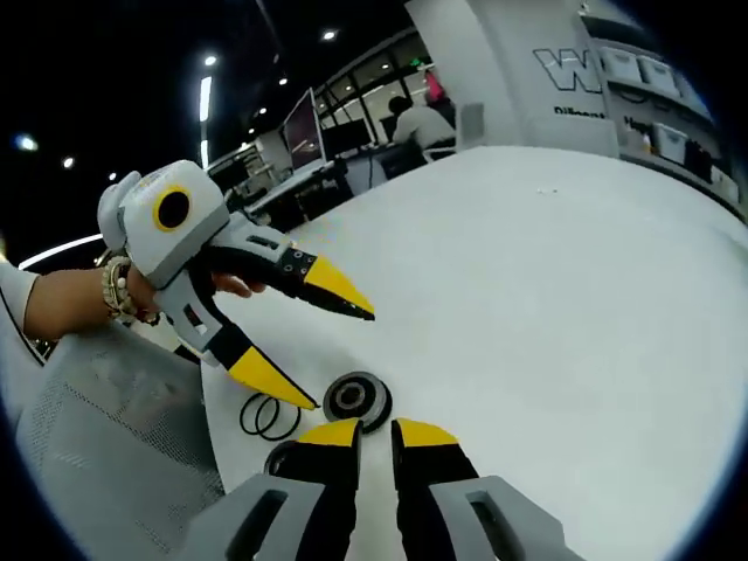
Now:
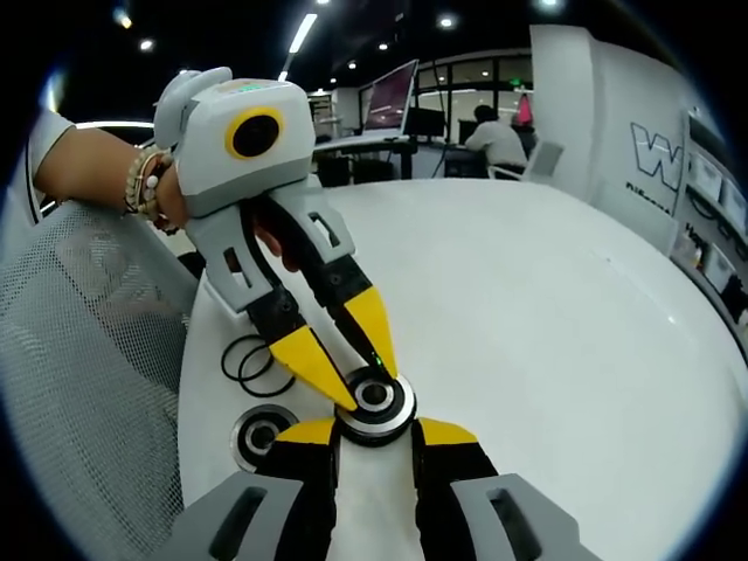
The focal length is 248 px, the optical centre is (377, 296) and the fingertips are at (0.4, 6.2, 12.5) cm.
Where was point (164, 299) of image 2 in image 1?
[177, 392]
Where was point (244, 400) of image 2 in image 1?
[267, 446]
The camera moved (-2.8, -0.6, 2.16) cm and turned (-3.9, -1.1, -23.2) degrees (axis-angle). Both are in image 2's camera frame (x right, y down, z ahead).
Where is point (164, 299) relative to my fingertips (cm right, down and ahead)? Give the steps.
In image 1: (177, 392)
Lens distortion: too large to triangulate
Estimated depth ~ 18.7 cm
Right of the camera ~ -22.2 cm
Down from the camera ~ 0.3 cm
Offset = (right, down, depth) - fingertips = (-22.2, 0.3, 18.7) - (0.4, 6.2, 12.5) = (-22.6, -5.9, 6.2) cm
Between the fingers? no
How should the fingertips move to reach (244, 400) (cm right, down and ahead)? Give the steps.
In image 1: (267, 446)
Lens distortion: too large to triangulate
Estimated depth ~ 13.4 cm
Right of the camera ~ -8.6 cm
Down from the camera ~ 6.7 cm
Offset = (right, down, depth) - fingertips = (-8.6, 6.7, 13.4) - (0.4, 6.2, 12.5) = (-9.0, 0.5, 0.9) cm
Between the fingers? no
